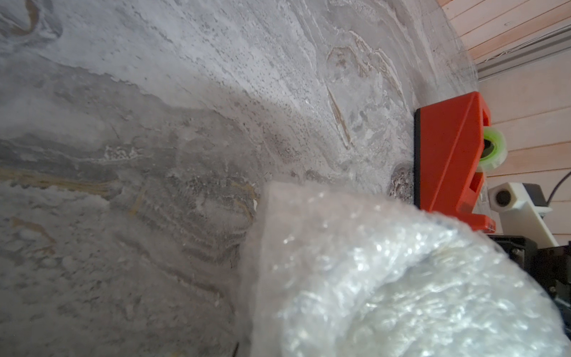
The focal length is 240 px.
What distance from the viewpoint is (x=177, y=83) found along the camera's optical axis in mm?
121

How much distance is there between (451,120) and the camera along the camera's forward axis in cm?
29.0

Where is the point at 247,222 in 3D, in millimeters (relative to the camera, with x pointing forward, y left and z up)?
(138, 22, -24)

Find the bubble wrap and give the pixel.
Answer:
(386,297)

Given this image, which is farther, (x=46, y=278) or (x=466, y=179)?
(x=466, y=179)

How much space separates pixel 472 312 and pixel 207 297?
111 mm

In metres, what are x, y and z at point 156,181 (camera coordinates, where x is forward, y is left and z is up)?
(0.110, 0.060, -0.001)

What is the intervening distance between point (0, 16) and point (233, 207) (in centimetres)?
11.0

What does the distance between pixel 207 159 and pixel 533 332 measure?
151 mm

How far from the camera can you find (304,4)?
195mm

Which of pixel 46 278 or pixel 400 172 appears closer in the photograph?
pixel 46 278

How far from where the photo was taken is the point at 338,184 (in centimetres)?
20.0

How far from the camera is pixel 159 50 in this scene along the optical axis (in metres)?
0.117

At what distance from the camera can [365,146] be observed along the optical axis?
23.4 centimetres

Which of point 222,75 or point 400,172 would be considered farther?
point 400,172

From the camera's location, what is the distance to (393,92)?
28.7 centimetres

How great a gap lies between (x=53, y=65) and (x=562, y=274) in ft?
1.355

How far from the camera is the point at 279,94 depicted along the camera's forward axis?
0.167 m
